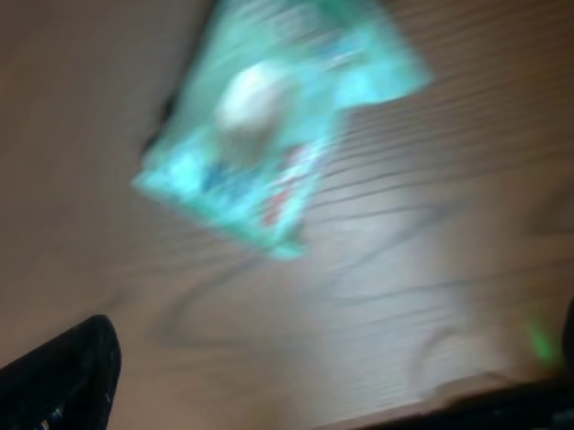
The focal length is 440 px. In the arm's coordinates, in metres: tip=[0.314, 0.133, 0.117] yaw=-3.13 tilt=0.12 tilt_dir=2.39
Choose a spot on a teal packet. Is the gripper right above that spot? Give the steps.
Teal packet: pixel (308, 57)
Going straight down, the gripper lands at: (312, 167)
Gap right in the picture ~ -0.001 m
Gap up in the picture ~ 0.041 m
Picture right, in the arm's axes = (cos(yaw), sin(yaw)) = (cos(-3.13), sin(-3.13)) = (-1.000, -0.012)
Picture up, in the arm's axes = (-sin(yaw), cos(yaw)) = (0.012, -1.000)
Move = gap right * picture right + gap up * picture up = -0.001 * (-1.000, -0.012) + 0.041 * (0.012, -1.000) = (0.001, -0.041) m
Goal = tip + move = (0.314, 0.133) + (0.001, -0.041) = (0.315, 0.092) m
Length of the move = sqrt(0.001**2 + (-0.041)**2) = 0.041 m
Lined up (within 0.02 m)? 0.041 >= 0.02, so no
